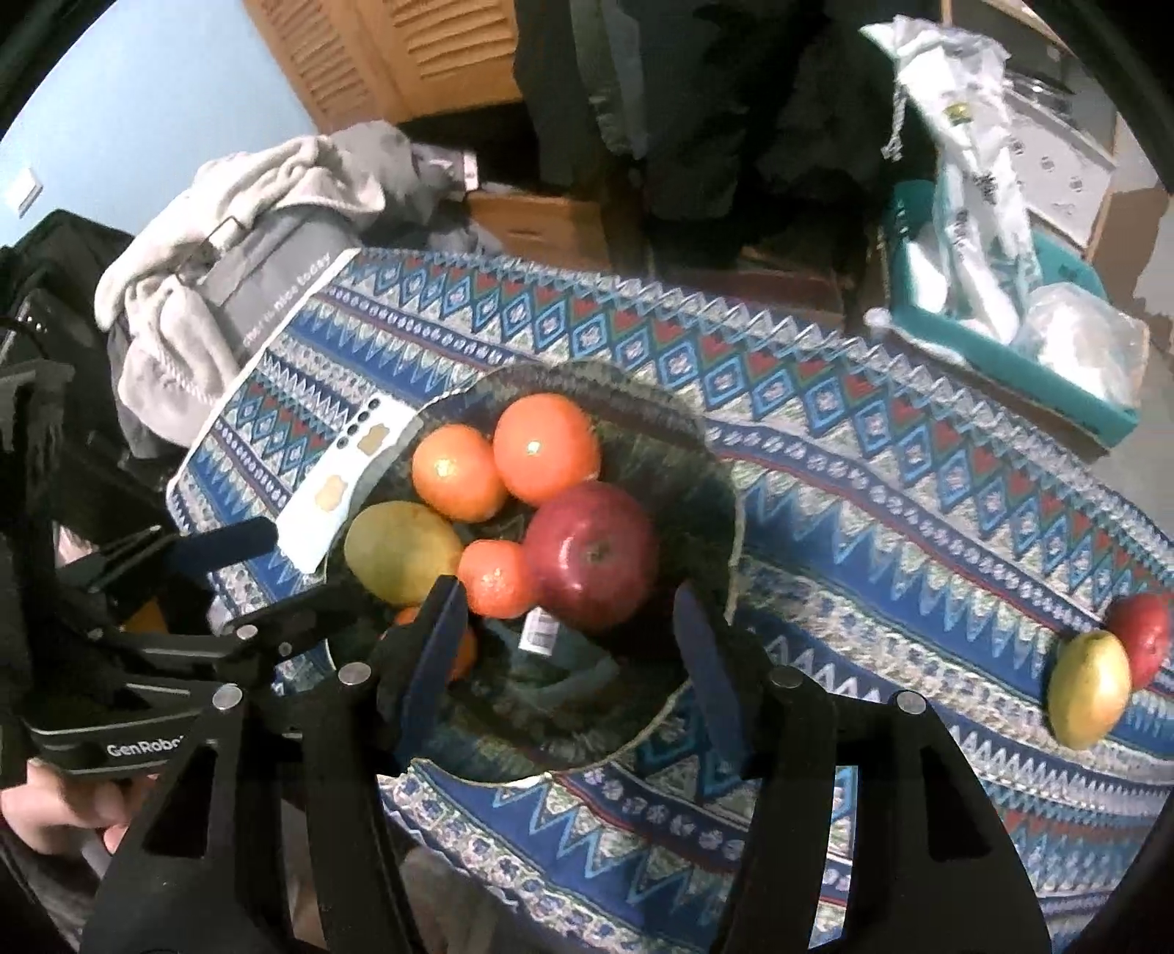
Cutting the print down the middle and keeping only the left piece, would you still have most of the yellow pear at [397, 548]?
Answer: yes
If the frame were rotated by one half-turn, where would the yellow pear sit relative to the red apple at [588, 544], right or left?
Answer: right
